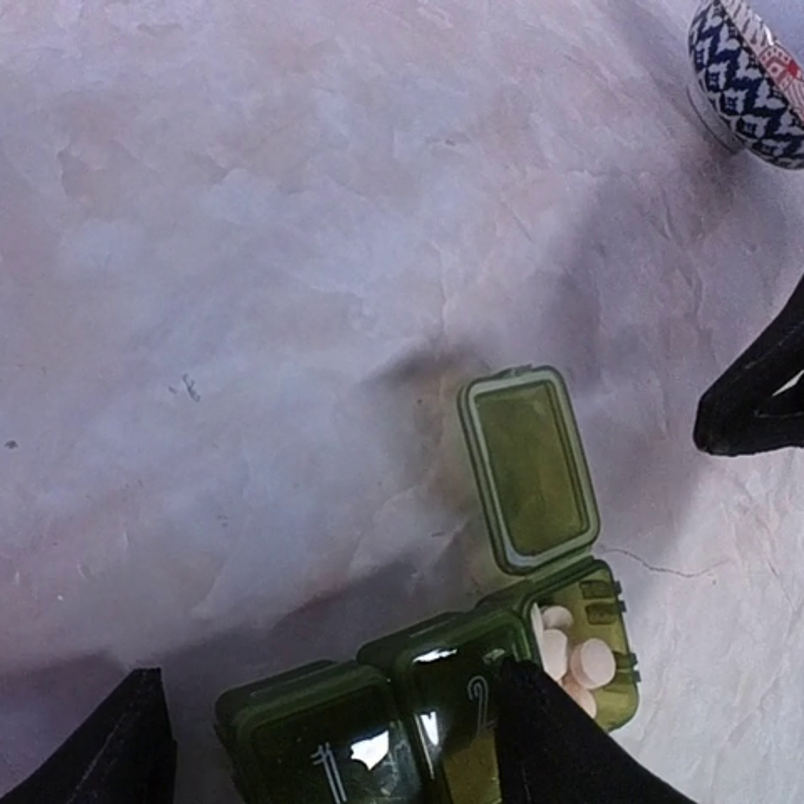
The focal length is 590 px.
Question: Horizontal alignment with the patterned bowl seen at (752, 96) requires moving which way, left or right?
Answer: My answer: right.

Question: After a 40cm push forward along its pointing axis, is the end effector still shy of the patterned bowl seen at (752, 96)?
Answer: No.

